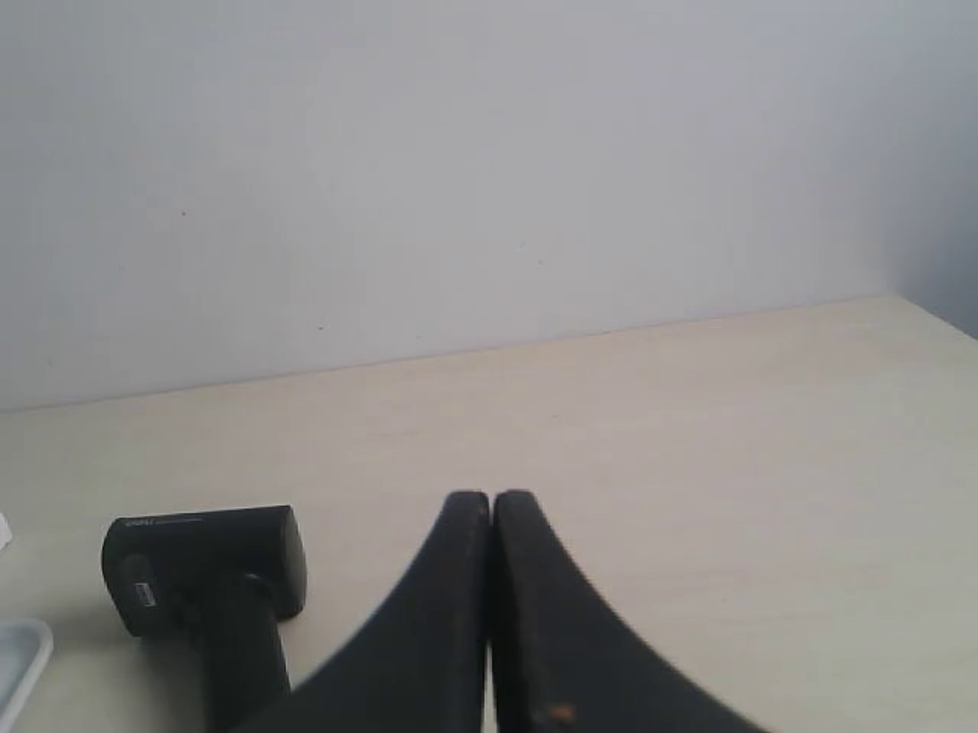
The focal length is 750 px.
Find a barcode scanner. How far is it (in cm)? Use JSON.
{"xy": [216, 579], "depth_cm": 38.8}
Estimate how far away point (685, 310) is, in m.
0.716
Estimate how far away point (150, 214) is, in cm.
65.0
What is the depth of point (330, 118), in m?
0.620
